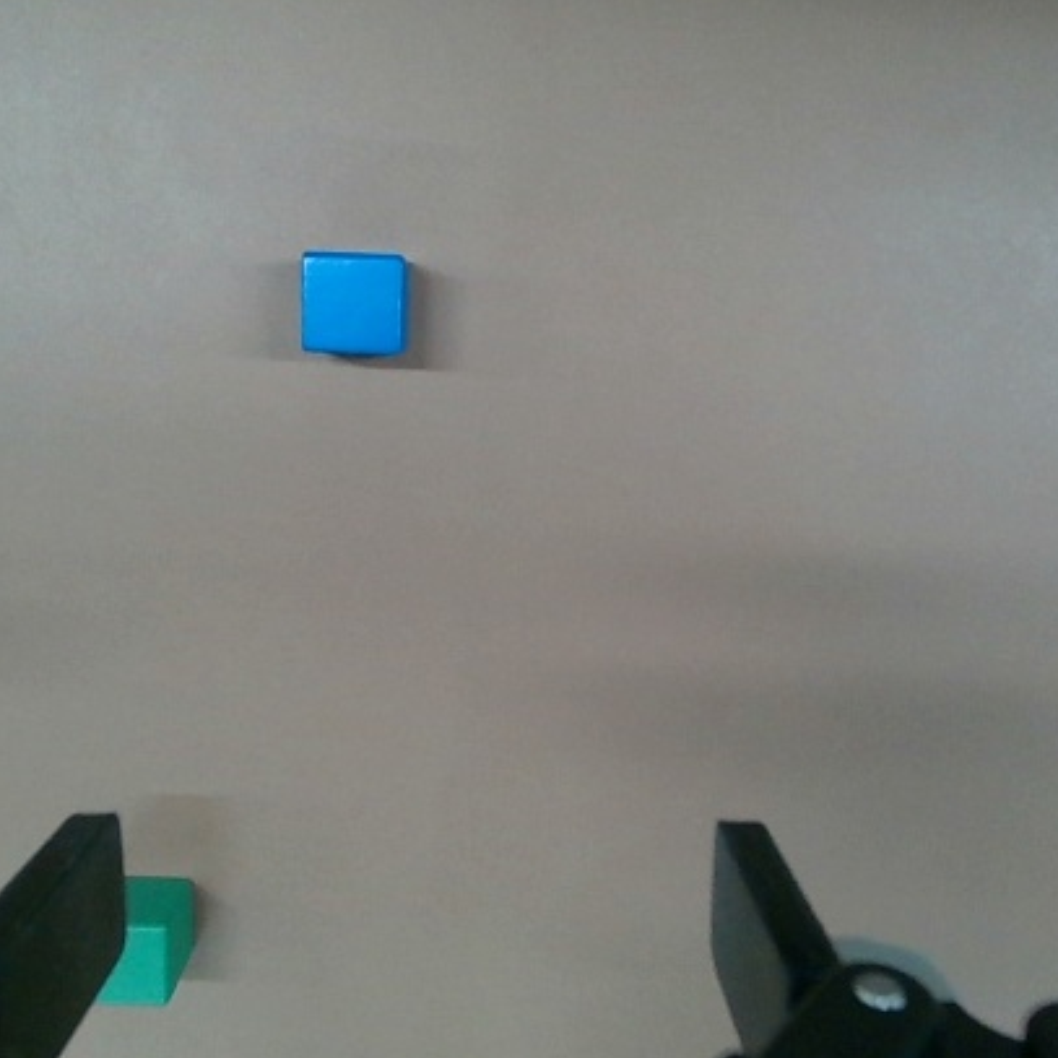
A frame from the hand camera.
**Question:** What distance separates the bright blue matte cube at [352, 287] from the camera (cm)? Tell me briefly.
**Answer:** The bright blue matte cube at [352, 287] has a depth from the camera of 50.2 centimeters.

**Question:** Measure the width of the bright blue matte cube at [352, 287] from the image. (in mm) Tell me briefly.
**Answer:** The physical width of the bright blue matte cube at [352, 287] comes out to 52 millimeters.

